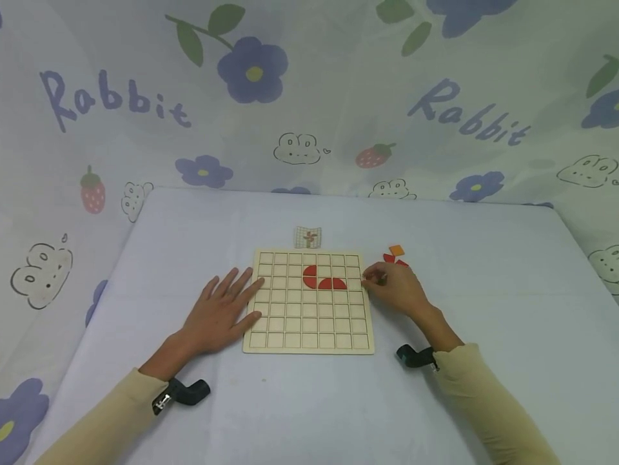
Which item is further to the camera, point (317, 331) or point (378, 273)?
point (378, 273)

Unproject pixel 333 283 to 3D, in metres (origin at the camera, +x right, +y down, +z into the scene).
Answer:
(0.046, 0.109, 0.575)

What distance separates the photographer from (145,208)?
0.661 m

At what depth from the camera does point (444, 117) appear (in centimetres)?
52.4

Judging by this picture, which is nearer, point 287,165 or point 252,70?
point 252,70

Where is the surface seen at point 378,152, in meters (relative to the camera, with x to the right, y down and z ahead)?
(0.140, -0.179, 0.600)

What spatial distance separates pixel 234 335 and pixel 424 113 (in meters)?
0.527

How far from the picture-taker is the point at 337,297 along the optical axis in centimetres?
55.8

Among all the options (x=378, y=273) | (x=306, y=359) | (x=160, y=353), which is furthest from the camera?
(x=378, y=273)

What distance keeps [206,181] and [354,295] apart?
1.397 ft

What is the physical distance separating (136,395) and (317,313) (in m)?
0.291

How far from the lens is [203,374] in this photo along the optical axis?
1.530 feet

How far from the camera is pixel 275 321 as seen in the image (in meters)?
0.522

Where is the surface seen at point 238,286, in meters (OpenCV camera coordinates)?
(-0.131, 0.110, 0.551)

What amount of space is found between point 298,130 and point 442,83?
248mm

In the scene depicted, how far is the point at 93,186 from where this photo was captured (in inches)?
19.13

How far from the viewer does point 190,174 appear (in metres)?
0.651

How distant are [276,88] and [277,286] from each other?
0.380 m

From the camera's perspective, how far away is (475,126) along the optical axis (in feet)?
1.755

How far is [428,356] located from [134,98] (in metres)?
0.667

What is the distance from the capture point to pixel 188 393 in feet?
1.388

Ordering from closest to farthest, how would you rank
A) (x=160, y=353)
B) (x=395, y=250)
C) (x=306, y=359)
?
(x=160, y=353), (x=306, y=359), (x=395, y=250)

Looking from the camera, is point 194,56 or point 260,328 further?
point 260,328
